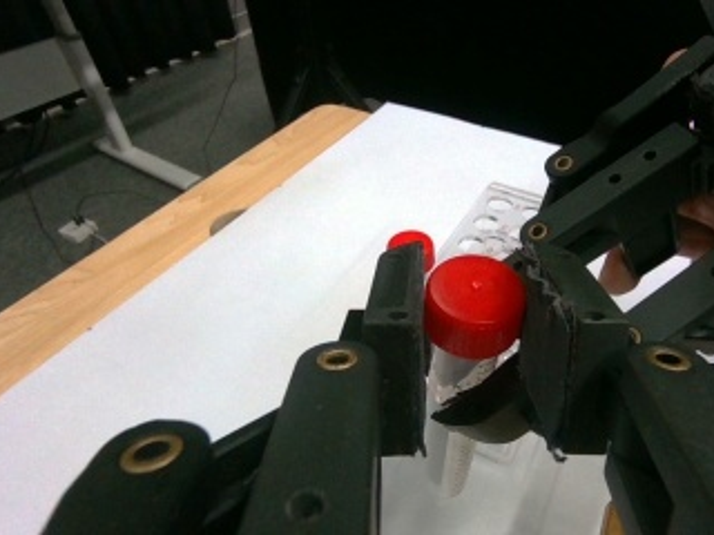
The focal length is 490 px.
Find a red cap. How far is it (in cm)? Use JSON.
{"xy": [476, 295], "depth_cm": 8.9}
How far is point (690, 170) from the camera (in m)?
0.127
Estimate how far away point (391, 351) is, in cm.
7.5
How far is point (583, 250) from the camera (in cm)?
13.7
